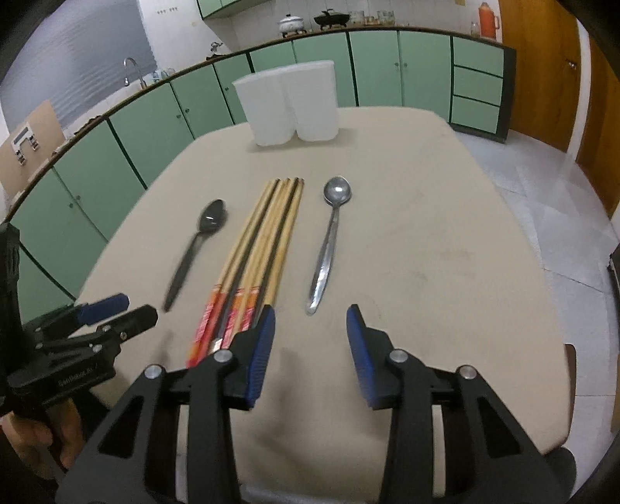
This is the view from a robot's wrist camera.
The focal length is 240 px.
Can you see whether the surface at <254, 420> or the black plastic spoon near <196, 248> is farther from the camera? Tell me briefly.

That's the black plastic spoon near <196, 248>.

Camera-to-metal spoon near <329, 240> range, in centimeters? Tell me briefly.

Depth: 20.9 cm.

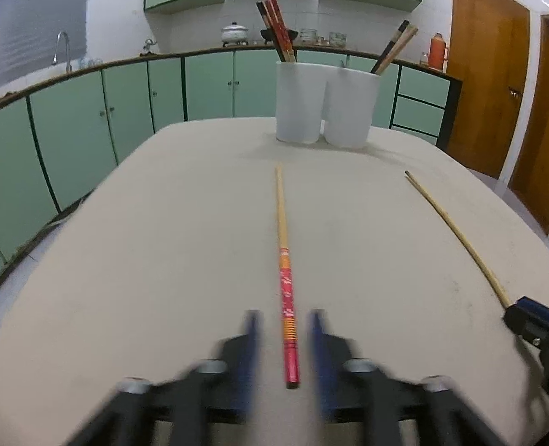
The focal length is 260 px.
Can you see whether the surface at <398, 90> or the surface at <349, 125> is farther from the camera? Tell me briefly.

That's the surface at <398, 90>.

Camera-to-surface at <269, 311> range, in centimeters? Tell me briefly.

Depth: 13.7 cm.

